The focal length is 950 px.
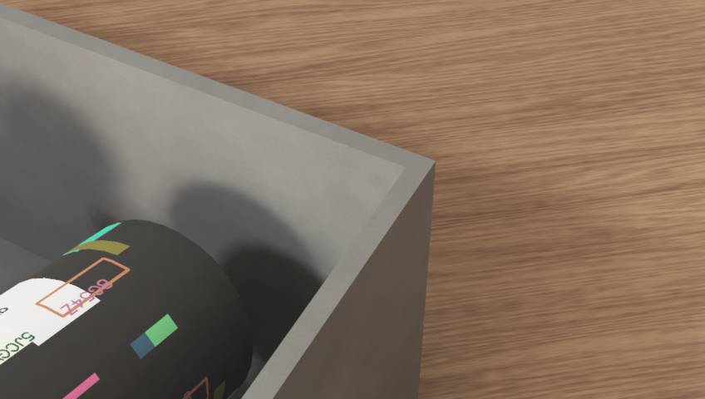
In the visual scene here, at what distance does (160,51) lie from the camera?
25.00 inches

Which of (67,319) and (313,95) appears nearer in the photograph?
(67,319)

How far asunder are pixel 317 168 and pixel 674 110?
1.079 feet

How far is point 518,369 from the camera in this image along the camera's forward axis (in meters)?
0.463

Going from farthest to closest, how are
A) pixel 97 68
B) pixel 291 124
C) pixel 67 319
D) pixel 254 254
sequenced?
1. pixel 254 254
2. pixel 97 68
3. pixel 291 124
4. pixel 67 319

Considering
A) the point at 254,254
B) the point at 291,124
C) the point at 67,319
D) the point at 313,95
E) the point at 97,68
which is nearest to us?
the point at 67,319

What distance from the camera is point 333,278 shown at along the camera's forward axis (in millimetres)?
286

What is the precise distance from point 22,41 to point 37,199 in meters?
0.109

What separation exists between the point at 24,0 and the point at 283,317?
37.5 centimetres

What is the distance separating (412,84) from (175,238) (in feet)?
0.989

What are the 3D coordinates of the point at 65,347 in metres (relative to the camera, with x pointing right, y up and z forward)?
(-0.087, -0.045, 0.288)

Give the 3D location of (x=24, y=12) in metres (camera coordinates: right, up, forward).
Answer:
(-0.130, 0.074, 0.379)

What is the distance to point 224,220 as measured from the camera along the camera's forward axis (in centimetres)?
39.6

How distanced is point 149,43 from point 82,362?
0.389 m

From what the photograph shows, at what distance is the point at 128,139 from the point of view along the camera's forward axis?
0.391m

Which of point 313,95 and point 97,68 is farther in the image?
point 313,95

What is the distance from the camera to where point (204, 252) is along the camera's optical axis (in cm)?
33.9

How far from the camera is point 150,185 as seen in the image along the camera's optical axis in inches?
16.01

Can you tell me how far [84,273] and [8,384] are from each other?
0.053 m

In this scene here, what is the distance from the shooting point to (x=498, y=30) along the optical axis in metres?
0.647

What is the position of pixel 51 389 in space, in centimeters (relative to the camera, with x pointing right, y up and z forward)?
(-8.7, -5.5, 27.7)

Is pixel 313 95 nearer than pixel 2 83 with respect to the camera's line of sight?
No

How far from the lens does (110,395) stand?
0.289 m
